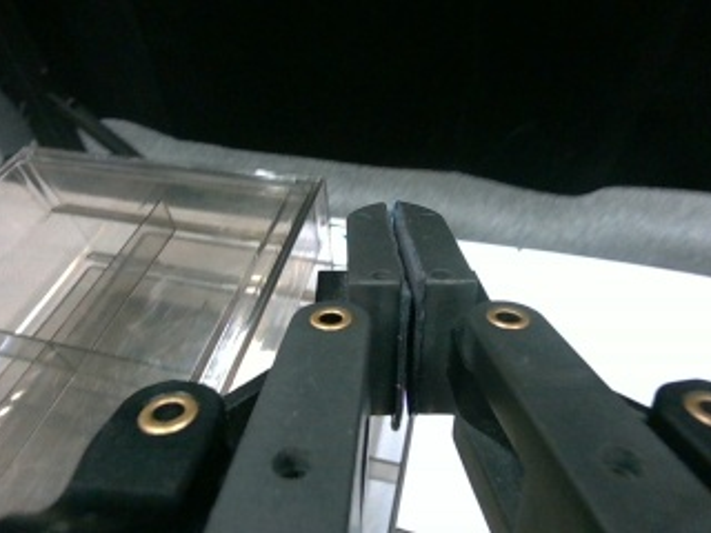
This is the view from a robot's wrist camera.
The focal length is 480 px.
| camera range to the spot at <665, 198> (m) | 1.29 |
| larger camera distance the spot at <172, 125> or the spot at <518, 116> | spot at <172, 125> |
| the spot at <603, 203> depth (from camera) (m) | 1.30 |
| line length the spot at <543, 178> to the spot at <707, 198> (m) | 0.48 |
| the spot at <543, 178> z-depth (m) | 1.21 |
